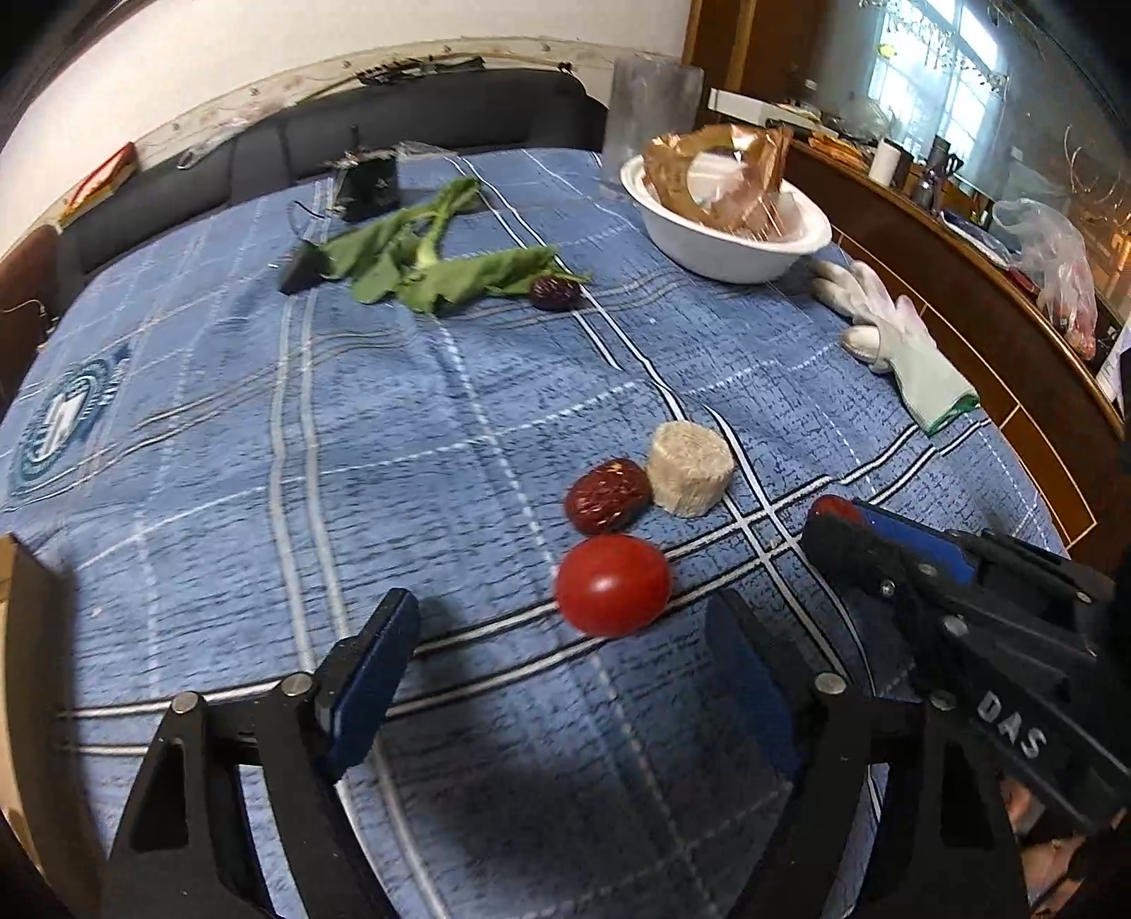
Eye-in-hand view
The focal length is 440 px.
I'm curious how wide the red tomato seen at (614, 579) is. Width-wise, the red tomato seen at (614, 579) comes in at 3.1 cm.
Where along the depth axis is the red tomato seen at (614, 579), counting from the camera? The depth of the red tomato seen at (614, 579) is 10.8 cm.
